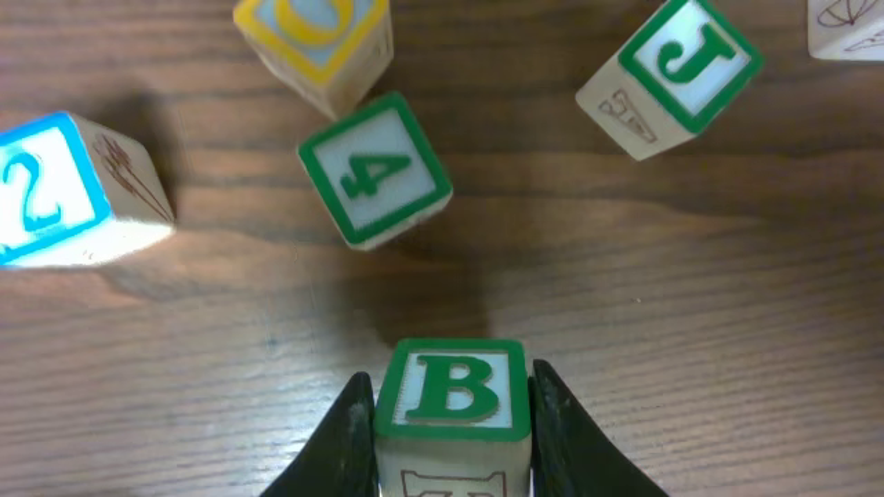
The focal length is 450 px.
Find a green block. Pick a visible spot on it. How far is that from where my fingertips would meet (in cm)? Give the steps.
Where the fingertips would meet: pixel (436, 410), depth ~ 9.5 cm
Green block: pixel (376, 171), depth ~ 11.2 cm
Ahead = object depth - fingertip depth = 11.2 - 9.5 = 1.7 cm
Right of the fingertips ~ -1.5 cm
Down from the fingertips ~ -5.3 cm
Straight-line distance = sqrt(ahead**2 + right**2 + down**2) = sqrt(1.7**2 + (-1.5)**2 + (-5.3)**2) = 5.8 cm
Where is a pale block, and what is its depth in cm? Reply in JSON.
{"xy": [84, 205], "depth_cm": 10.8}
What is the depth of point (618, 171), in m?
0.146
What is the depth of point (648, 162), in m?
0.147
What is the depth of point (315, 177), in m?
0.111
